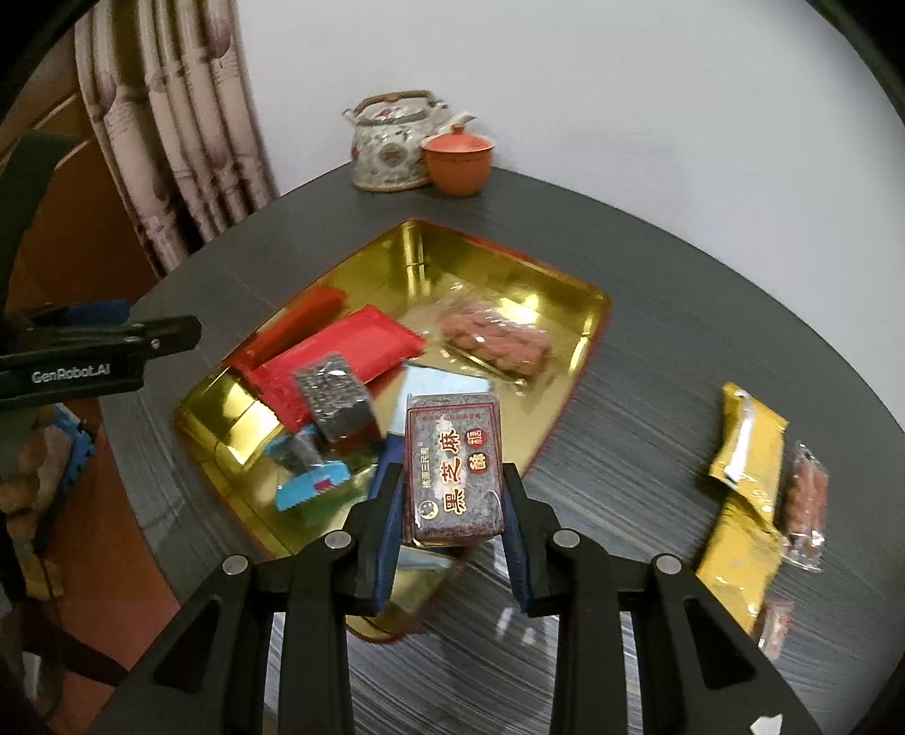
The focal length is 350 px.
Find the real distance, not the image one, between the small grey speckled packet at 337,405 and the orange lidded cup at 457,159. I need it in mm. No need to be exact. Answer in a sentence.
Answer: The small grey speckled packet at 337,405 and the orange lidded cup are 321 millimetres apart.
nearer the camera? the floral ceramic teapot or the dark speckled snack packet at 456,467
Answer in a sentence.
Answer: Of the floral ceramic teapot and the dark speckled snack packet at 456,467, nearest the camera position is the dark speckled snack packet.
I'd like the distance from the camera to the small grey speckled packet at 337,405. I need it in mm. No need to be exact. Answer in a sentence.
Answer: From the lens, the small grey speckled packet at 337,405 is about 152 millimetres away.
how wide would u say the dark speckled snack packet at 456,467 is
I need it in mm. No need to be exact. Answer in a sentence.
Answer: The dark speckled snack packet at 456,467 measures 30 millimetres across.
what is distance between the dark speckled snack packet at 456,467 and the gold tin tray at 509,266
I need it in mm. No need to be exact. Answer in a sentence.
Answer: The distance separating the dark speckled snack packet at 456,467 and the gold tin tray is roughly 181 millimetres.
depth of the orange lidded cup
I need it in mm. No need to be exact. Answer in a sentence.
Answer: The distance between the lens and the orange lidded cup is 331 millimetres.
Report the depth value at the gold tin tray. I need it in mm. No need to be exact. Answer in a sentence.
Answer: The camera sees the gold tin tray at a depth of 243 millimetres.
